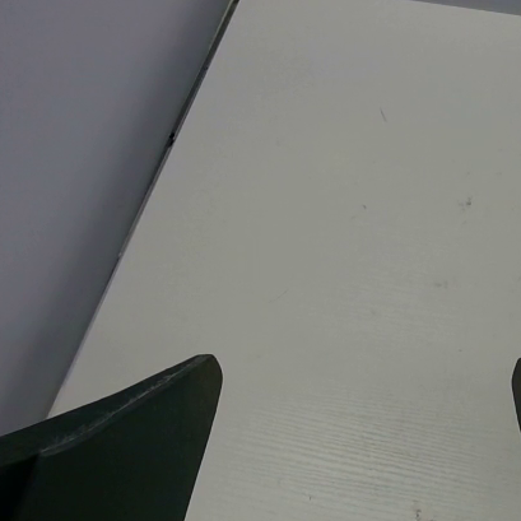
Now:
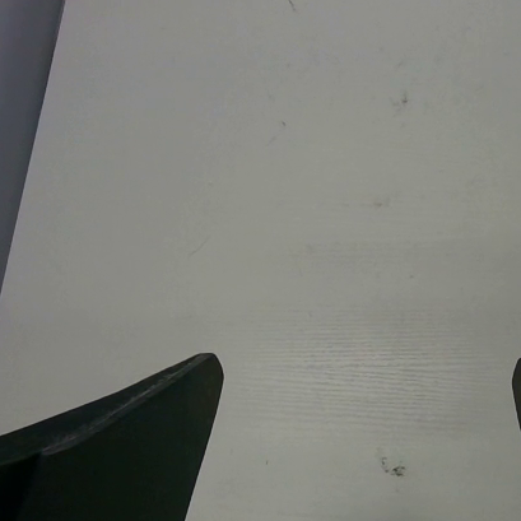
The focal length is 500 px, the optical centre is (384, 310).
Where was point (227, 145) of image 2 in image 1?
[314, 217]
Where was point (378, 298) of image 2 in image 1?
[429, 365]
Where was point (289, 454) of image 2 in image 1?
[332, 493]
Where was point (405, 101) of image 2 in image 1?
[469, 203]
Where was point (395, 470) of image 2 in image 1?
out of view
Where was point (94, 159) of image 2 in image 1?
[199, 212]
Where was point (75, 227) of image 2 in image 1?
[173, 265]
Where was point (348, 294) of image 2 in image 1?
[402, 357]
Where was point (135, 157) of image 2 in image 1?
[234, 215]
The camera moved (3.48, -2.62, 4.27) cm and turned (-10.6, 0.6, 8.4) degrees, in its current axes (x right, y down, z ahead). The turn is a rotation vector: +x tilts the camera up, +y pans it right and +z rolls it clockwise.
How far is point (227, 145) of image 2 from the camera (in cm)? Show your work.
Same point in image 1: (314, 217)
Lens distortion: small
Corrected for the turn = (314, 217) rotated by (10.6, -0.6, -8.4) degrees = (284, 129)
Shift in x = 284 - 227 = 57 px
Pixels from centre = 284 - 384 = -100 px
Depth = (focal length * move right - pixels from centre * move ahead) / shift = (500 * 3.48 - (-100) * 4.27) / 57 = (1740 - (-427)) / 57 = 2167 / 57 = 38.0 cm
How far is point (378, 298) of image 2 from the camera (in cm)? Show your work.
Same point in image 1: (429, 365)
Lens distortion: small
Corrected for the turn = (429, 365) rotated by (10.6, -0.6, -8.4) degrees = (424, 266)
Shift in x = 424 - 378 = 46 px
Pixels from centre = 424 - 384 = 40 px
Depth = (focal length * move right - pixels from centre * move ahead) / shift = (500 * 3.48 - 40 * 4.27) / 46 = (1740 - 170.8) / 46 = 1569.2 / 46 = 34.1 cm
